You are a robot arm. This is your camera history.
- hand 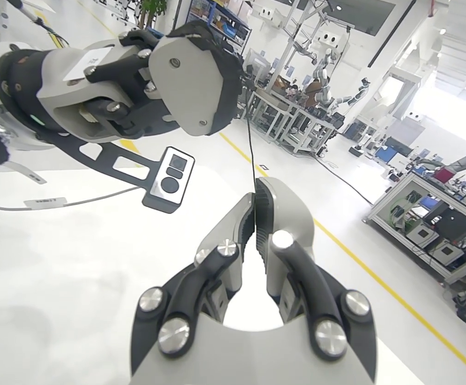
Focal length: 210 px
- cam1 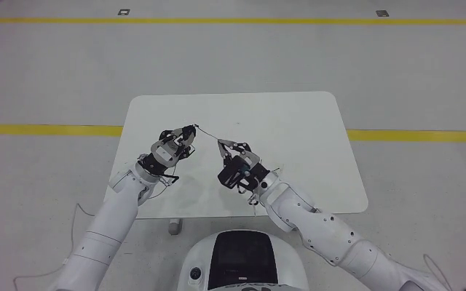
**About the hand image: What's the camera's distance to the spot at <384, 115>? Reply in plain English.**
Roughly 559.9 centimeters.

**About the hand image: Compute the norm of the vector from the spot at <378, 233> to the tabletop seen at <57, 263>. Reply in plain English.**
Around 349.2 centimeters, point to point.

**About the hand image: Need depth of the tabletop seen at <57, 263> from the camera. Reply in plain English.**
36.8 centimeters, roughly.

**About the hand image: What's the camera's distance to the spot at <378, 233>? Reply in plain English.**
The camera is 280.9 centimeters from the spot at <378, 233>.

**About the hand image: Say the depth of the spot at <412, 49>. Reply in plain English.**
469.6 centimeters.

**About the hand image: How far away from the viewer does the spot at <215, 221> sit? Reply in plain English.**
I'd say 60.2 centimeters.

